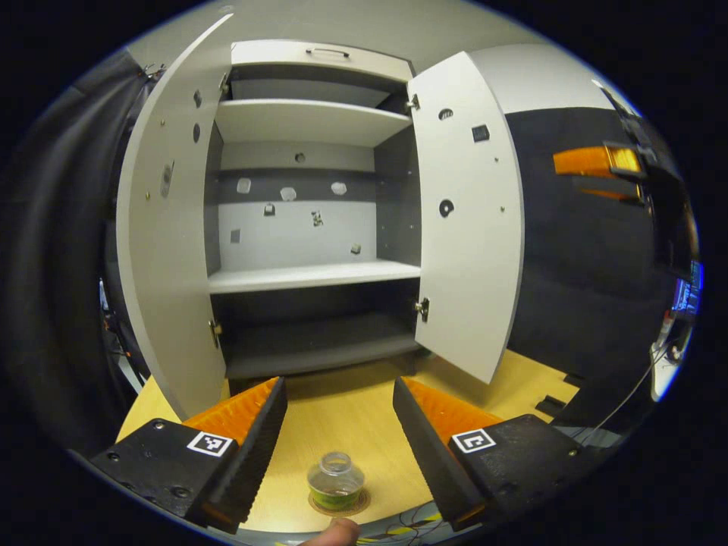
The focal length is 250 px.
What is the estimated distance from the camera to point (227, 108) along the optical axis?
33.4 centimetres

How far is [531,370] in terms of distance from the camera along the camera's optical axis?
54.0cm

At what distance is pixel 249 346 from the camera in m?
0.511

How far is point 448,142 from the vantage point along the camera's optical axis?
395 millimetres

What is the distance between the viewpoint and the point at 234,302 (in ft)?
1.963

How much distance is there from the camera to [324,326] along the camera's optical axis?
64.8 centimetres

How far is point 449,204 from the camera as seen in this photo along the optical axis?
430 millimetres

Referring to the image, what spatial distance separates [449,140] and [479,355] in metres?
0.458

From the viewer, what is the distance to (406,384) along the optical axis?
0.433ft

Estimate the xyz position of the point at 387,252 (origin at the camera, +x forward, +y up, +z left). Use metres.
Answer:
(0.704, 0.069, -0.071)

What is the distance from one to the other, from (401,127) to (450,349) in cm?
61.5

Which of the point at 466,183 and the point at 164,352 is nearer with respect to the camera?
the point at 164,352

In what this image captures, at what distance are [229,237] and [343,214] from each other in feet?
1.143

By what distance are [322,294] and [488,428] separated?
66.7 cm

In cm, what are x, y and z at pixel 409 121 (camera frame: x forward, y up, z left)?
(49.2, 42.9, -12.8)

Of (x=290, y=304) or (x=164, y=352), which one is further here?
(x=290, y=304)

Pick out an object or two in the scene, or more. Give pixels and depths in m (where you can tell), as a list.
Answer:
- round brown coaster [360, 504]
- light wooden tabletop [339, 413]: 0.454 m
- two-door cabinet [316, 68]

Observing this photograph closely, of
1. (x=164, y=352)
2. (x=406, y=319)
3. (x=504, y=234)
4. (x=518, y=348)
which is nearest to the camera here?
(x=164, y=352)
